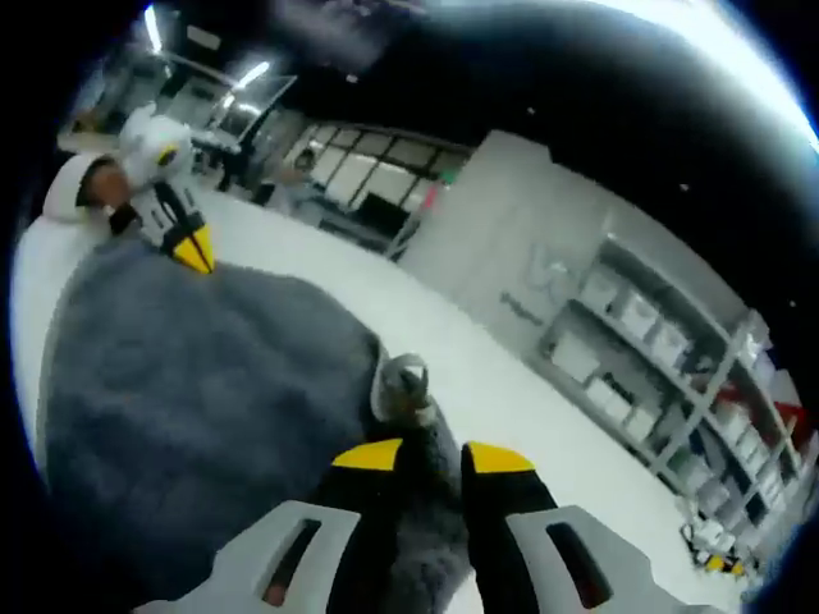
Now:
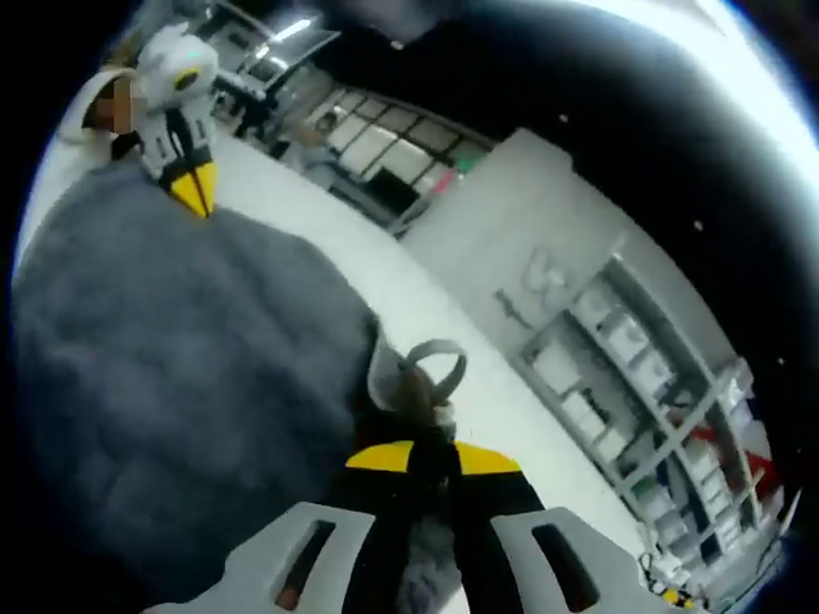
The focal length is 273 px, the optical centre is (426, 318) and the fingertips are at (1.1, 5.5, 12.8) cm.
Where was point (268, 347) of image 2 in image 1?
[280, 376]
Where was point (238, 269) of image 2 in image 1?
[245, 314]
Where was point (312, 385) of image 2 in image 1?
[324, 404]
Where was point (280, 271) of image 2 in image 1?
[284, 311]
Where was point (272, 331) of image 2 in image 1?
[282, 362]
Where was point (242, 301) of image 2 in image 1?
[252, 341]
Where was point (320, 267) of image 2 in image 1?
[320, 301]
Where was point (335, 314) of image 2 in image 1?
[339, 340]
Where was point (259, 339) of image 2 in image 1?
[271, 371]
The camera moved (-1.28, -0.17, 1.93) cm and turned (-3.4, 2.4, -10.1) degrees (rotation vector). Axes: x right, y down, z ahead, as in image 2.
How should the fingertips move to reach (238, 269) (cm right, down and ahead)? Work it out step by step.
Same point in image 1: (245, 314)
Lens distortion: too large to triangulate
Estimated depth ≈ 16.2 cm
Right of the camera ≈ -13.8 cm
Down from the camera ≈ -3.6 cm
From the fingertips = (right, down, depth) − fingertips = (-13.8, -3.6, 16.2) − (1.1, 5.5, 12.8) = (-14.9, -9.1, 3.4) cm
Between the fingers? no
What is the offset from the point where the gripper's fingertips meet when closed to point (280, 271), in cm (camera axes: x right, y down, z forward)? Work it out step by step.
Same point in image 1: (284, 311)
Lens distortion: too large to triangulate
Estimated depth ≈ 20.3 cm
Right of the camera ≈ -12.3 cm
Down from the camera ≈ -3.9 cm
From the fingertips = (right, down, depth) − fingertips = (-12.3, -3.9, 20.3) − (1.1, 5.5, 12.8) = (-13.4, -9.4, 7.5) cm
Between the fingers? no
